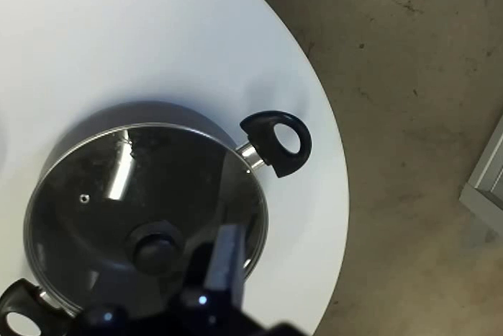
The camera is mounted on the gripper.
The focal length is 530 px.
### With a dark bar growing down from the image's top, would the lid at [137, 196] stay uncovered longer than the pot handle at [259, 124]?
Yes

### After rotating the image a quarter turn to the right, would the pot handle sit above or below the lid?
Below

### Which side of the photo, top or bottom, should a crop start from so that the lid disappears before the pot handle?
Bottom

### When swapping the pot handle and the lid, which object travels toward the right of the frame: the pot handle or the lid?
The lid

